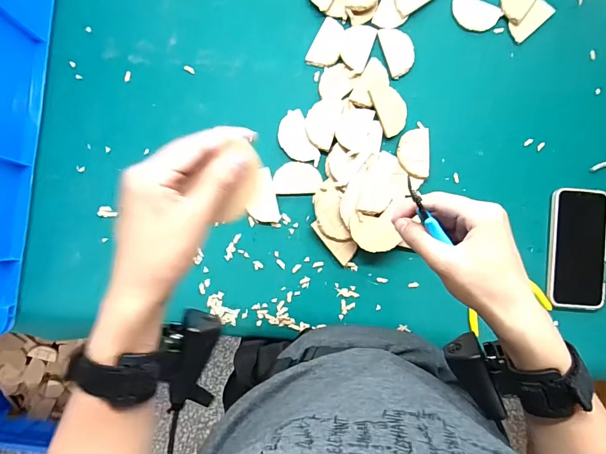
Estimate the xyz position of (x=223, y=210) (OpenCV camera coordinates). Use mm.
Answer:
(-55, -11, 260)

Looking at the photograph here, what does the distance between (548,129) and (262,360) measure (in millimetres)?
495

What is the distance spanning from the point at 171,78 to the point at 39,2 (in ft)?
0.578

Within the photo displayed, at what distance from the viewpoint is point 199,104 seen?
0.504m

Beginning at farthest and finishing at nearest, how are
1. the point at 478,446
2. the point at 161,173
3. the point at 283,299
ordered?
the point at 283,299 → the point at 161,173 → the point at 478,446

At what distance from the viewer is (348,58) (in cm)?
49.5

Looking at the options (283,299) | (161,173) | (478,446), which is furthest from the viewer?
(283,299)

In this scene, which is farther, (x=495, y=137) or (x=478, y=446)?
(x=495, y=137)

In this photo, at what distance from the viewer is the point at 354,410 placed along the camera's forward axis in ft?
0.750

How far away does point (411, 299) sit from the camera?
1.541 ft

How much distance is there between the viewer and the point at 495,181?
0.496 m

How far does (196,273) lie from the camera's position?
0.486 m

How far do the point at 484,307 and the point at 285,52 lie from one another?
42.4 cm

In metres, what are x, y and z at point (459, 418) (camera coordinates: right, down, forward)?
(0.101, 0.123, 0.223)

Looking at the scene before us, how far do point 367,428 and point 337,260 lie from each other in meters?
0.286

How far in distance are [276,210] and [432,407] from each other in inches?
12.55

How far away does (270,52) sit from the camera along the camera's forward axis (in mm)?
509

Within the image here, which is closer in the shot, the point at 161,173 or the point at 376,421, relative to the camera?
the point at 376,421

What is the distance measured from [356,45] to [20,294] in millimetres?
541

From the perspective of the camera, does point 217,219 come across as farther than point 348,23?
No

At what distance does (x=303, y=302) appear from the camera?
0.482 m

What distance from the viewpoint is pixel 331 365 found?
0.310 metres

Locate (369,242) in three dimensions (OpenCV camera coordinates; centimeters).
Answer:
(8.5, 1.9, 45.4)
